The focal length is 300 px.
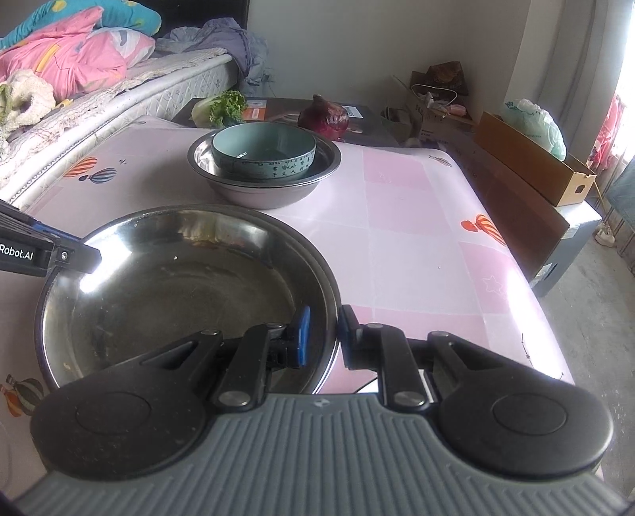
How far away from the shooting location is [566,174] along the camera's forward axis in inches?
22.76

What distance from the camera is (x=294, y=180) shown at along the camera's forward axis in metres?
0.284

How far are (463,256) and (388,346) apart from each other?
0.247 meters

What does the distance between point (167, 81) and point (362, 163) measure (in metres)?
0.718

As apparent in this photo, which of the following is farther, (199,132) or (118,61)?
(118,61)

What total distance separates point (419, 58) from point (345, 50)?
44.9cm

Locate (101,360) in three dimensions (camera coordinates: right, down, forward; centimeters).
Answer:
(-13.4, 7.1, 13.3)

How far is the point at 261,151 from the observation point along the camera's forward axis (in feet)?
1.155

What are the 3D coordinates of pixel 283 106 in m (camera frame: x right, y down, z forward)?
(-0.102, -0.376, 0.753)

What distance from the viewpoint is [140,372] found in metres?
0.059

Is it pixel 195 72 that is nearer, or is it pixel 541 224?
pixel 541 224

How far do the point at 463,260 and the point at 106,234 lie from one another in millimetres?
321

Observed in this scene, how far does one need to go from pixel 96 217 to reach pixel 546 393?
0.373 metres

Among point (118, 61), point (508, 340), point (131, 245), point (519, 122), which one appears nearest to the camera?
point (131, 245)

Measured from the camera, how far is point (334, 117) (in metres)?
0.528

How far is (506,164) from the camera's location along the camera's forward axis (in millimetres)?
770

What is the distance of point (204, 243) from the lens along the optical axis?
0.210 meters

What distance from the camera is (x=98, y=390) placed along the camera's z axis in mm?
48

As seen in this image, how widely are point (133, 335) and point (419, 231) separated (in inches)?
11.16

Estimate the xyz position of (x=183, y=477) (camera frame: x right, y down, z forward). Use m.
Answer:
(-0.022, 0.038, 0.033)

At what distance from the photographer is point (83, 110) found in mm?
429

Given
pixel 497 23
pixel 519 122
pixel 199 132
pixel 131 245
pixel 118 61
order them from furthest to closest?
pixel 497 23, pixel 519 122, pixel 118 61, pixel 199 132, pixel 131 245

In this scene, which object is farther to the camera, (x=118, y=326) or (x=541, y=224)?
(x=541, y=224)
